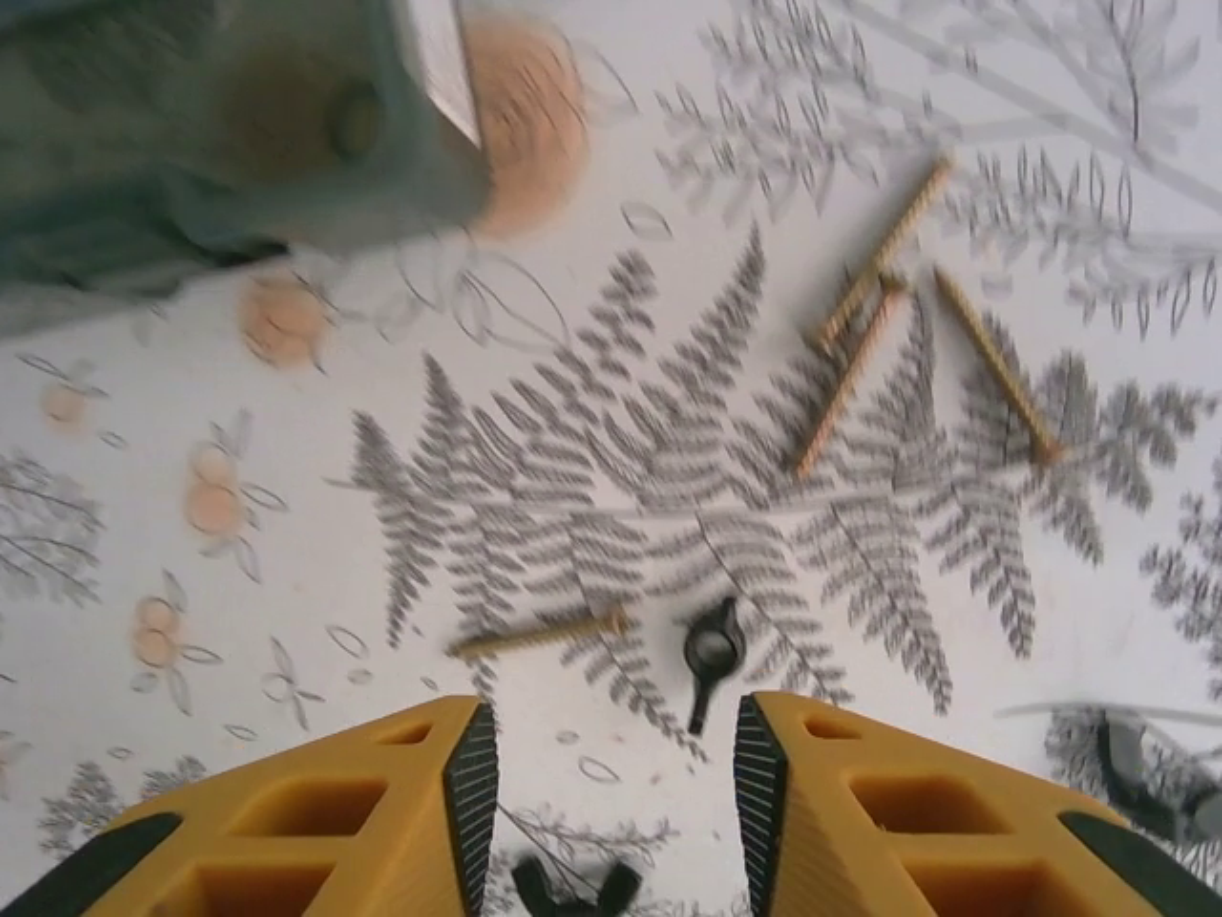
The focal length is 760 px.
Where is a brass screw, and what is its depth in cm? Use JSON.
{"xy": [1045, 447], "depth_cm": 13.0}
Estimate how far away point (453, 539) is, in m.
0.15
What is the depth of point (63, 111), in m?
0.16
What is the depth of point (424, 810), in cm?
6.4
